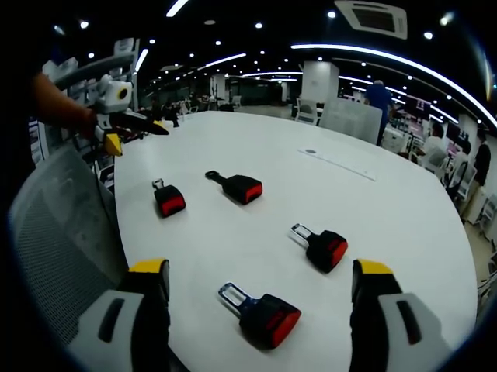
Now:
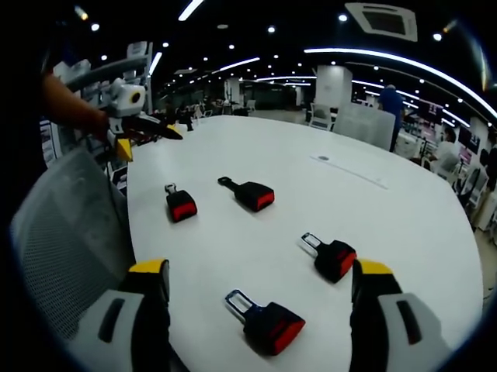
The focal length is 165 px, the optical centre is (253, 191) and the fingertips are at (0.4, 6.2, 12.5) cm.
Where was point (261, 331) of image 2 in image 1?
[257, 324]
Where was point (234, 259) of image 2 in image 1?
[224, 252]
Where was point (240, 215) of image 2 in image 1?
[229, 208]
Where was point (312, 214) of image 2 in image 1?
[301, 205]
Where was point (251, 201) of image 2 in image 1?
[240, 194]
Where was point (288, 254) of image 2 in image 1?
[279, 246]
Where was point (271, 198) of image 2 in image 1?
[259, 190]
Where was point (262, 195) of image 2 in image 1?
[250, 188]
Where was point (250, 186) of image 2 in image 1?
[238, 179]
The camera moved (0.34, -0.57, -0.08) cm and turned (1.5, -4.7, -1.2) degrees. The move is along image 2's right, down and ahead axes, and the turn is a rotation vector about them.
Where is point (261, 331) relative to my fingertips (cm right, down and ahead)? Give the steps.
In image 1: (257, 324)
Lens distortion: too large to triangulate
Estimated depth ≈ 10.8 cm
Right of the camera ≈ 0.7 cm
Down from the camera ≈ 12.6 cm
Offset = (right, down, depth) − fingertips = (0.7, 12.6, 10.8) − (0.4, 6.2, 12.5) = (0.3, 6.4, -1.7) cm
Would closing now pinch that exact spot? no
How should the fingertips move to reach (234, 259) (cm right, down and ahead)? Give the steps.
In image 1: (224, 252)
Lens distortion: small
Without the rotation = (224, 252) rotated by (-1.5, 4.7, 1.2) degrees = (236, 256)
Shift in y = 256 − 259 = -3 px, too small to triangulate
Estimated depth ≈ 21.2 cm
Right of the camera ≈ -2.7 cm
Down from the camera ≈ 9.4 cm
Offset = (right, down, depth) − fingertips = (-2.7, 9.4, 21.2) − (0.4, 6.2, 12.5) = (-3.1, 3.2, 8.7) cm
Would closing now pinch that exact spot? no
